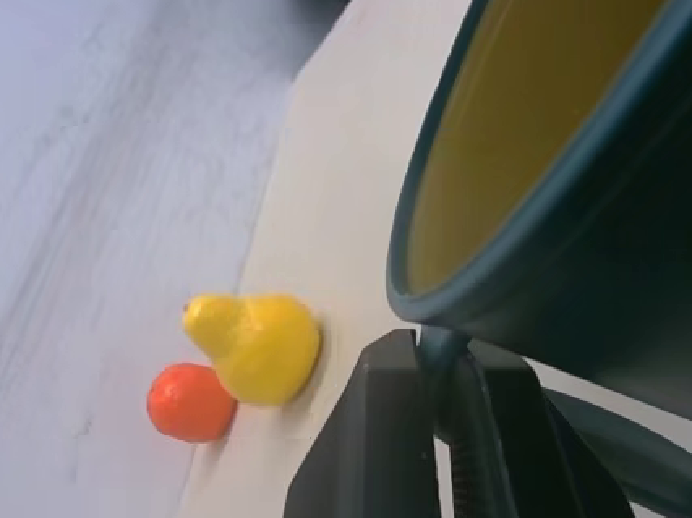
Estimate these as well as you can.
Operator: Point <85, 467> to point <143, 447>, how far? [cm] Answer in a sentence.
Robot: The 3D distance between point <85, 467> and point <143, 447> comes to 5.2 centimetres.
Operator: What is the Euclidean distance between point <428, 144> and point <141, 298>? [cm] Answer in a sentence.
Robot: A string stretched from point <428, 144> to point <141, 298> would measure 58.5 centimetres.
Operator: need distance point <632, 88> to point <70, 157>
[cm] Tell me briefly.
Robot: Straight-line distance, point <632, 88> to point <70, 157>: 68.6 centimetres.
Operator: Find the depth of point <70, 157>. [cm] Answer in a sentence.
Robot: From where the picture was taken, point <70, 157> is about 66.2 centimetres away.
Operator: Where along the depth axis is point <141, 298>, counting from the camera? [cm] Answer in a sentence.
Robot: The photo places point <141, 298> at a depth of 65.2 centimetres.
